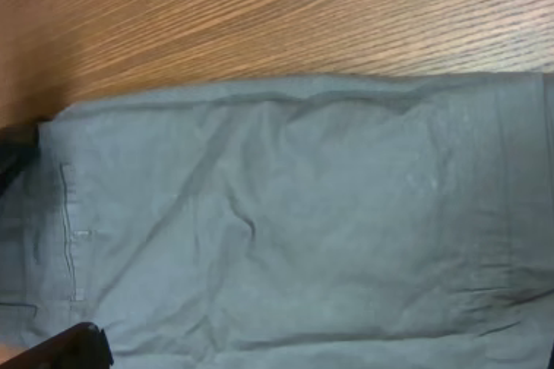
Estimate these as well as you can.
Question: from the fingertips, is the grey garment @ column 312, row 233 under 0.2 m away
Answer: No

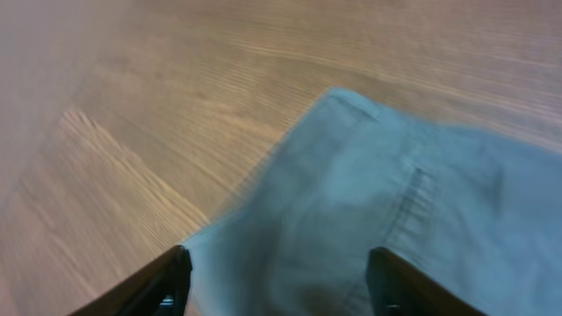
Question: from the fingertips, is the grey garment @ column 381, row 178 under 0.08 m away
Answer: No

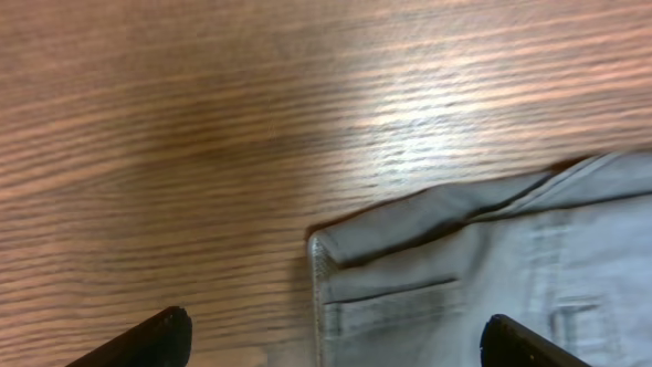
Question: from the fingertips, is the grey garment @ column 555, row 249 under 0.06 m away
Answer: No

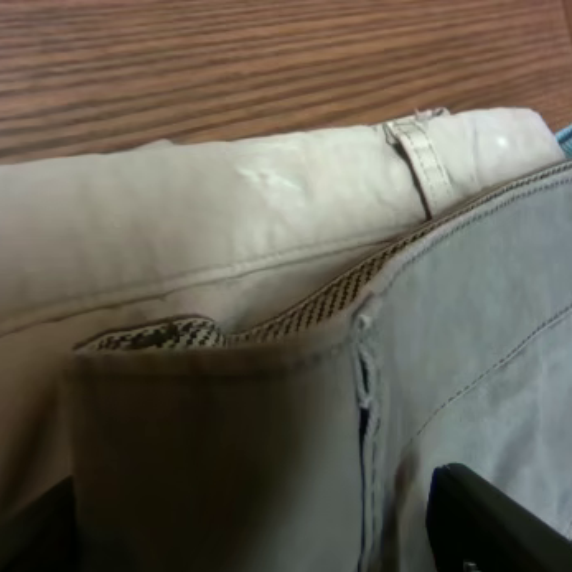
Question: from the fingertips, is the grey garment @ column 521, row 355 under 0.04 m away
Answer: No

